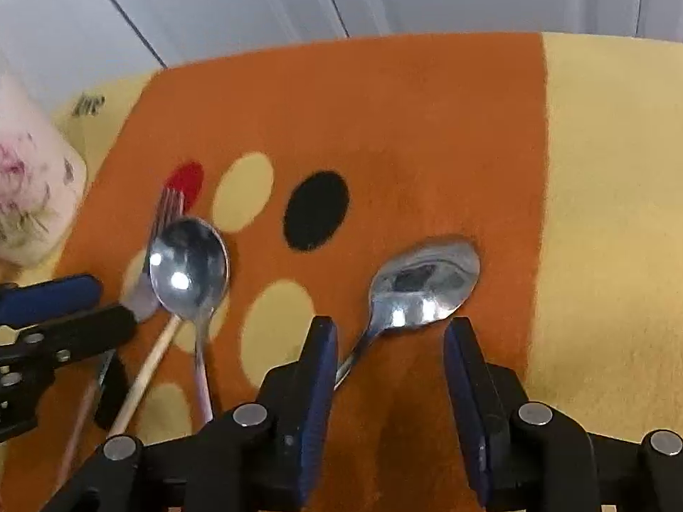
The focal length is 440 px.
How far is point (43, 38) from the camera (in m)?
0.55
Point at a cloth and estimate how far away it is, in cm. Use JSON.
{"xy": [657, 208], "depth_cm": 14.1}
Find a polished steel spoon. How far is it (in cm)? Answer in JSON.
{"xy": [420, 288], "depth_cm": 15.1}
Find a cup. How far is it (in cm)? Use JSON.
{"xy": [13, 185], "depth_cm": 19.2}
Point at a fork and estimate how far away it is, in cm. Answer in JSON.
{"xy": [139, 298], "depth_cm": 18.6}
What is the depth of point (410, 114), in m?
0.20
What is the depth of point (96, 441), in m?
0.16
